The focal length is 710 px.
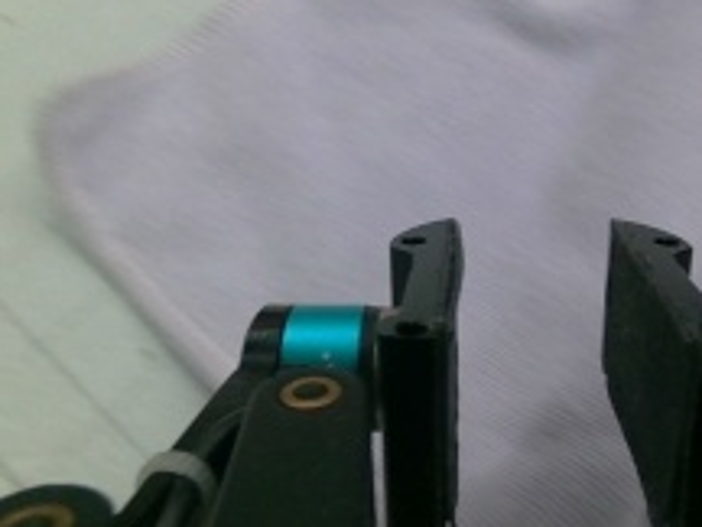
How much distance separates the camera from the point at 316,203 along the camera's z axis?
0.591 ft

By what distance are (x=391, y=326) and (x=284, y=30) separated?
5.97 inches

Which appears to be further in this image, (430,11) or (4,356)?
(430,11)

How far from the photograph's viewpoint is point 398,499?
83 mm

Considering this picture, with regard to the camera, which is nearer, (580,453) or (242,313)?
(580,453)

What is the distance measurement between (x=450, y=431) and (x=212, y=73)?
5.91 inches

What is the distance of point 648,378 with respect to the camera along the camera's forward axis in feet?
0.28

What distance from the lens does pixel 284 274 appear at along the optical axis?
17.2 cm

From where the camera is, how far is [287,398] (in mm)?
73

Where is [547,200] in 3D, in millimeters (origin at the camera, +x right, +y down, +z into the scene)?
(51, -16, 175)

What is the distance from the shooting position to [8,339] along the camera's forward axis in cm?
16.9

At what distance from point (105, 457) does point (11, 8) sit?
14.0 centimetres

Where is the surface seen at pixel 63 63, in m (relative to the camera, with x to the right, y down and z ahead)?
(-0.078, -0.056, 0.208)

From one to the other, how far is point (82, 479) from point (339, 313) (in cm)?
9.1

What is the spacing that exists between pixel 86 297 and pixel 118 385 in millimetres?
24

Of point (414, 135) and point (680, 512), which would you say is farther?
point (414, 135)

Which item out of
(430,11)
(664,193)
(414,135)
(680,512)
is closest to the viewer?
(680,512)

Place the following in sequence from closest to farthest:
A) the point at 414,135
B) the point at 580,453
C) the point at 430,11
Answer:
the point at 580,453 < the point at 414,135 < the point at 430,11

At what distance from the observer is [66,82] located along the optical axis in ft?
0.67

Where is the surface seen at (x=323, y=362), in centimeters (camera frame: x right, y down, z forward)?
(-0.3, 1.2, 8.5)

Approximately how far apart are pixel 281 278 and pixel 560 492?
79 mm

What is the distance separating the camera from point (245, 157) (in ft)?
0.62

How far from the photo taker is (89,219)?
18.3 centimetres
